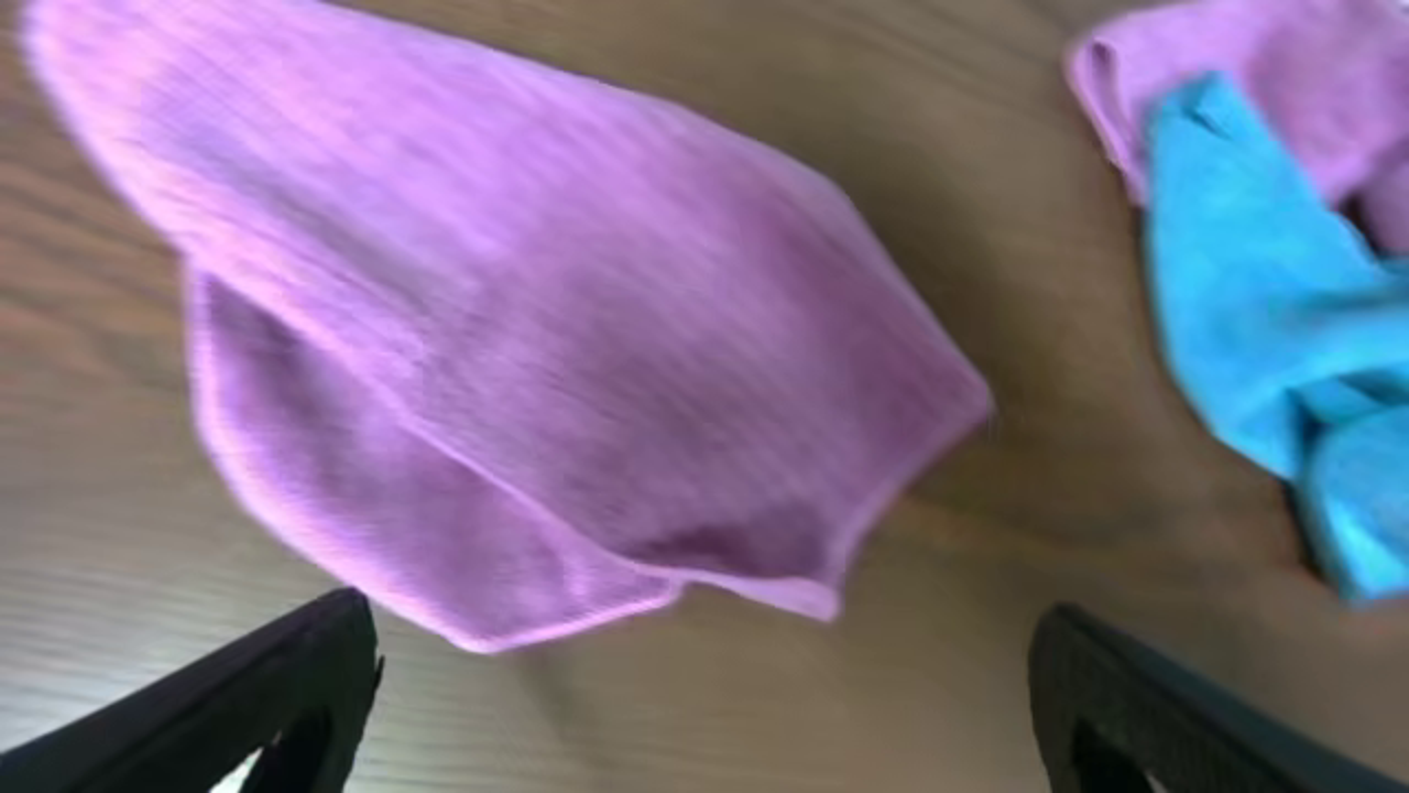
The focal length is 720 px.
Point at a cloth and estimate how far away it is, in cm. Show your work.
Location: (584, 382)
Edges: (388, 605), (551, 70)
Span in pixels = √((551 - 388)² + (605 - 70)²) = 559 px
True span ≈ 18.7 cm
Distance = focal length · true span / span in pixels = 720 · 18.7 / 559 = 24.1 cm
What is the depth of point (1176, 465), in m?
0.29
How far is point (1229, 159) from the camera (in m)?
0.30
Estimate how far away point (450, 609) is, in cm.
20.8
